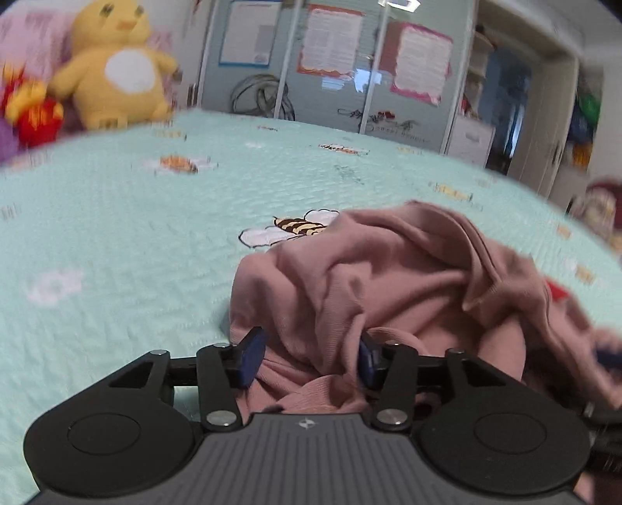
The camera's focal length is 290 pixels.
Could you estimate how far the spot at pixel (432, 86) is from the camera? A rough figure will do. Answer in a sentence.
Relative to the camera, the spot at pixel (432, 86) sits at a depth of 1.77 m.
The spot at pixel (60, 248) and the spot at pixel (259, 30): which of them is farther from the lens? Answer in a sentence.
Between the spot at pixel (60, 248) and the spot at pixel (259, 30), the object deeper in the scene is the spot at pixel (259, 30).
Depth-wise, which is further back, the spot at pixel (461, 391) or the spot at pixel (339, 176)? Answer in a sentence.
Depth comparison of the spot at pixel (461, 391) and the spot at pixel (339, 176): the farther is the spot at pixel (339, 176).
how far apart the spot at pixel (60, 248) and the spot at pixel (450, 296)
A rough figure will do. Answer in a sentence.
The actual distance between the spot at pixel (60, 248) and the spot at pixel (450, 296) is close to 0.31 m.
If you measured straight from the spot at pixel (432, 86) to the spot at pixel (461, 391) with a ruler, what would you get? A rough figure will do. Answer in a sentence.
The spot at pixel (432, 86) and the spot at pixel (461, 391) sit about 2.39 m from each other.
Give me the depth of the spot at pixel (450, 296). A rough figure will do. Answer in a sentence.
Seen from the camera, the spot at pixel (450, 296) lies at a depth of 0.16 m.
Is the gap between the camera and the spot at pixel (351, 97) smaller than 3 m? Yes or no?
yes
